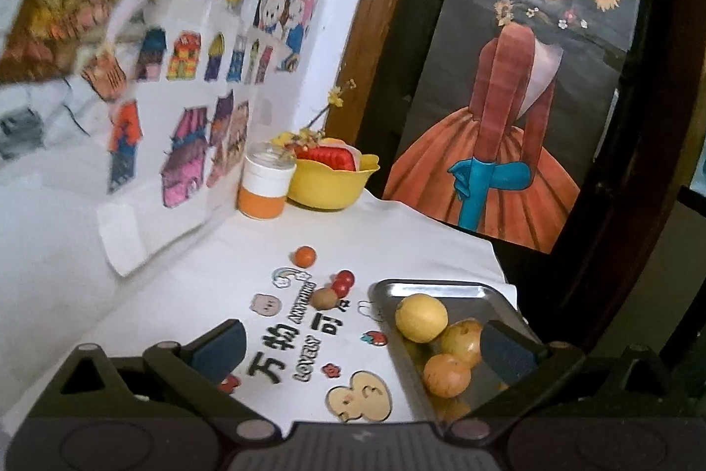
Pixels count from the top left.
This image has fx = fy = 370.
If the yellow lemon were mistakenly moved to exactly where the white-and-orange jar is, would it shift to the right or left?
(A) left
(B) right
A
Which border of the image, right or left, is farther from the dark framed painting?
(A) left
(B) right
A
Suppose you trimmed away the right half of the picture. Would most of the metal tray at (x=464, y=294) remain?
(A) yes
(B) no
B
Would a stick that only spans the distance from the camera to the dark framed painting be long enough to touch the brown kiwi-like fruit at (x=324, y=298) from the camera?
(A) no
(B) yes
B
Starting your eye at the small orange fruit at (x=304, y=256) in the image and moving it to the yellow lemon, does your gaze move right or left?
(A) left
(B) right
B
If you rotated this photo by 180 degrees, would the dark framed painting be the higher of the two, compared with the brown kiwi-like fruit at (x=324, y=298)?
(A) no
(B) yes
A
